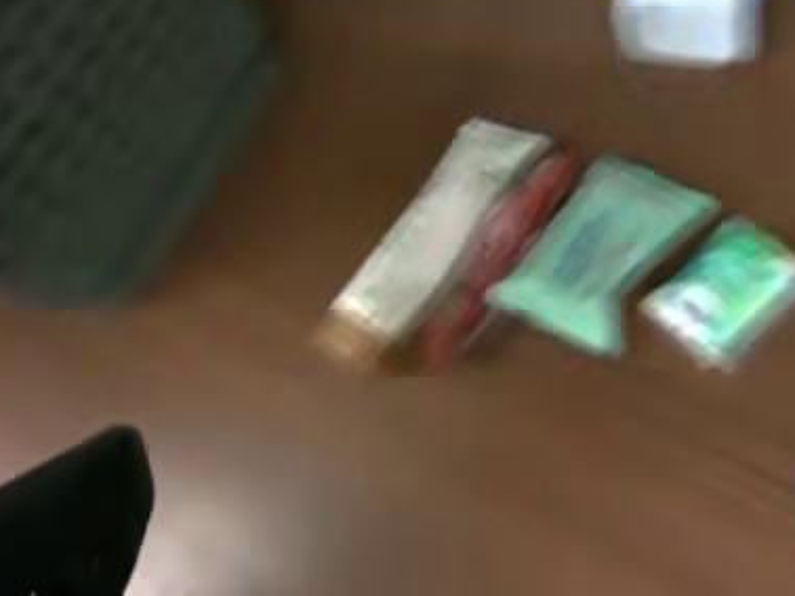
Is the tube left or right of the gripper, and by how much, in inches? Count left as positive. 1.4
Would the tube remain out ahead of the end effector after it moves 8.5 inches forward? Yep.
How far ahead, along the approach direction, is the teal packet from the gripper fingers, in inches? 12.3
Can you confirm the teal packet lies to the right of the end effector? Yep.
